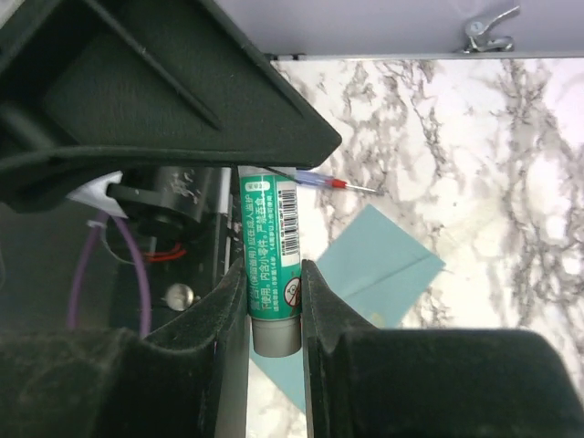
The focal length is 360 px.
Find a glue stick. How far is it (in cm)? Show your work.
Position in the image: (268, 193)
Opposite edges: (266, 169), (278, 357)
Size in pixels = √((278 - 266)² + (357 - 169)²) = 188 px
Real size ≈ 6.1 cm
Distance = focal length × real size / size in pixels = 360 × 6.1 / 188 = 11.7 cm
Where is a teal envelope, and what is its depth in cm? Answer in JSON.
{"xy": [376, 266], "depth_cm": 40.4}
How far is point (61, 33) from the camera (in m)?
0.095
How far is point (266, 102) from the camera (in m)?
0.108
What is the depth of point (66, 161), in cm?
10.2
